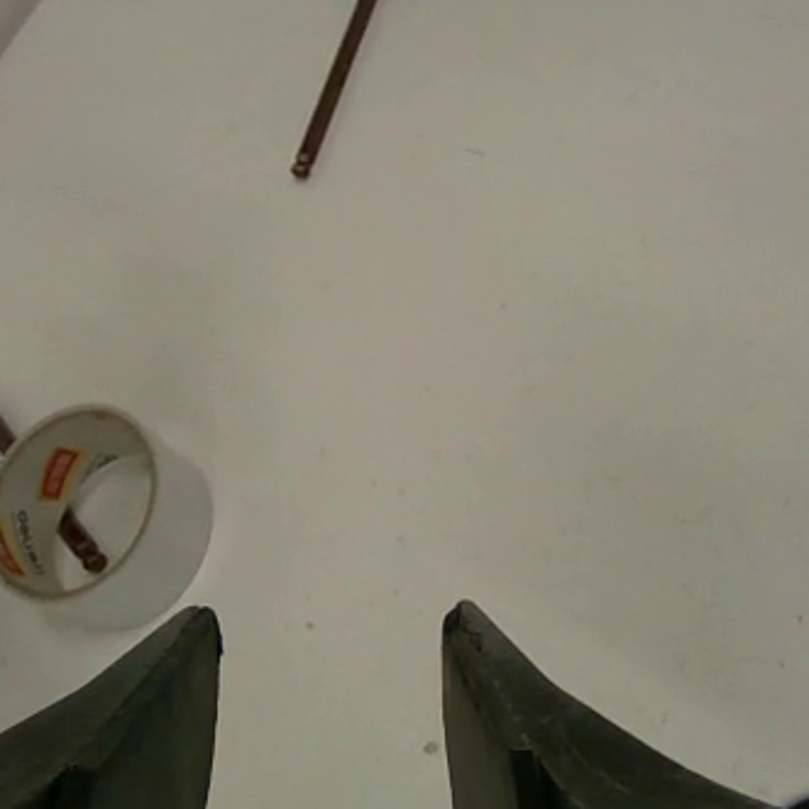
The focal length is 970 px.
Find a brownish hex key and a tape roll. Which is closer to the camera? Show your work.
Brownish hex key: at (360, 25), depth ≈ 47.5 cm
Tape roll: at (81, 446), depth ≈ 42.2 cm
Comparison: 42.2 < 47.5
Answer: tape roll
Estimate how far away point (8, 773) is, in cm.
8.5
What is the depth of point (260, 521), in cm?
40.1
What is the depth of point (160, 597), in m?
0.400
